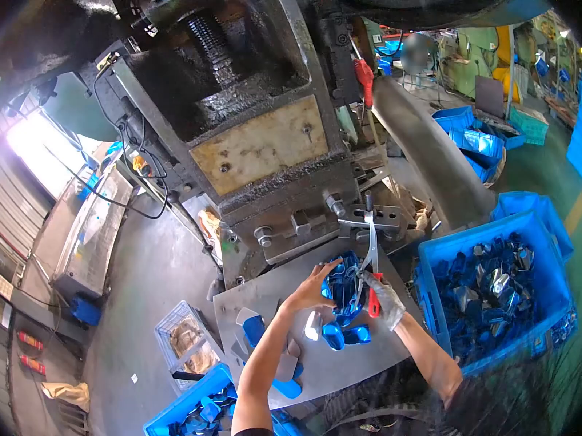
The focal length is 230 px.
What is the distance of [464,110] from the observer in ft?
4.979

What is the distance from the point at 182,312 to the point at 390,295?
1.584 m

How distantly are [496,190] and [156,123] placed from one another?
6.792 feet

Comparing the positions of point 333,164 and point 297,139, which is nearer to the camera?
point 297,139

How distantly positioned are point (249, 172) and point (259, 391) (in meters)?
0.369

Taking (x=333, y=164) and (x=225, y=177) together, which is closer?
(x=225, y=177)

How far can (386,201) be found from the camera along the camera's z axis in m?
0.615

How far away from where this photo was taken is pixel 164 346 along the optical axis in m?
1.267

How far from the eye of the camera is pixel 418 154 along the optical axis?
133.5 cm

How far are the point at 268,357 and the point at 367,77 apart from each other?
565 millimetres

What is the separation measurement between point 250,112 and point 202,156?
3.79 inches

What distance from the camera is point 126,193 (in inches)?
123.47

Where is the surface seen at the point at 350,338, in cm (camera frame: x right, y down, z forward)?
(12.7, 25.6, 41.7)

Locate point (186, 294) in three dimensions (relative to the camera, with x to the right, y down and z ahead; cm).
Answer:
(-90.8, 65.3, 171.4)

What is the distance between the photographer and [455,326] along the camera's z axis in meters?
0.405

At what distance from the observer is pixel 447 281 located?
0.495 metres

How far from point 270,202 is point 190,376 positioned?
0.767 m

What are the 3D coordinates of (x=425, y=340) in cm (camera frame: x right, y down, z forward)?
(25.0, 22.4, 31.6)

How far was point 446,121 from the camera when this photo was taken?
1624mm

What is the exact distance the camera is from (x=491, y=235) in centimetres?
46.3
